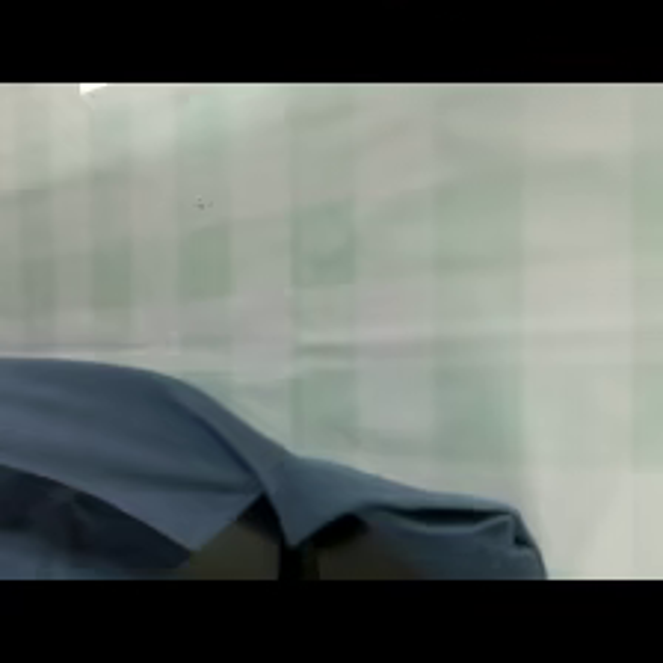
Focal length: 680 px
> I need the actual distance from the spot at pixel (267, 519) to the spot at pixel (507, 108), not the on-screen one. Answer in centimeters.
around 22 centimetres
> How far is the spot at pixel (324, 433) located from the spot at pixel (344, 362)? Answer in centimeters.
around 4 centimetres
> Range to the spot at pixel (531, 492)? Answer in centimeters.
around 28 centimetres
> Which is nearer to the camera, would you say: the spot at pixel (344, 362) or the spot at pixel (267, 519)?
the spot at pixel (267, 519)
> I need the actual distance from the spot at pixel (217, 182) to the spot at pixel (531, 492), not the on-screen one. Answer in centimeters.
around 23 centimetres
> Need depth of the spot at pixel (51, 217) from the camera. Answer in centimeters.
around 48 centimetres
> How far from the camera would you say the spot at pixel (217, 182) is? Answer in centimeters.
around 38 centimetres
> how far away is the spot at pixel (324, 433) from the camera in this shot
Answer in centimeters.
around 35 centimetres
